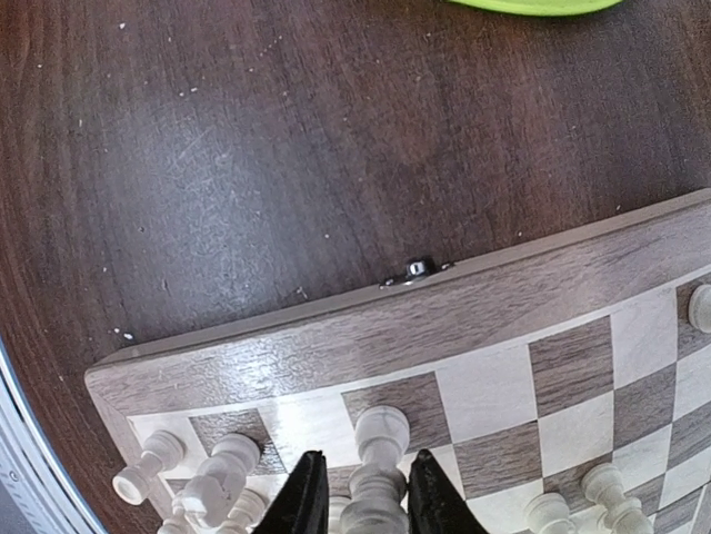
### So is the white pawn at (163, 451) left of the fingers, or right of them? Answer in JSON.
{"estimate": "left"}

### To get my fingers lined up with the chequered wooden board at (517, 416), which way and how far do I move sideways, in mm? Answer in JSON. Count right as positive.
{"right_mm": 51}

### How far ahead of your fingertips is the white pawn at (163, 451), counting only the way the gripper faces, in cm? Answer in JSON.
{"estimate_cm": 1.7}

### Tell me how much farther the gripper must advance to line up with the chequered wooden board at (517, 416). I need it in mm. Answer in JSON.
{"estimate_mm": 20}

